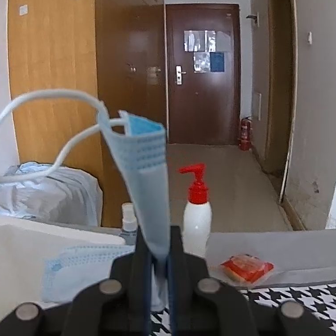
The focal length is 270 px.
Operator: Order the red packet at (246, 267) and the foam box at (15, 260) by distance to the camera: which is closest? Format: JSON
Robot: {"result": "foam box"}
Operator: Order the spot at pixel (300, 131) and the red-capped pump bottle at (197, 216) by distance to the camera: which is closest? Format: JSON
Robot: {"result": "red-capped pump bottle at (197, 216)"}
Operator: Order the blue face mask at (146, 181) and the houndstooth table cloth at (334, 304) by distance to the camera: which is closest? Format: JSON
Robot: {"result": "blue face mask"}
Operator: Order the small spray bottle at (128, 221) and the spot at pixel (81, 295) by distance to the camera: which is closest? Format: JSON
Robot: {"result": "spot at pixel (81, 295)"}
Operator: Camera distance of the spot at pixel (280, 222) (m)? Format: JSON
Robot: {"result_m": 1.929}
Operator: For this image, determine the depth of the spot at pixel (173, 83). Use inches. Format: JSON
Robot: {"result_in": 145.9}
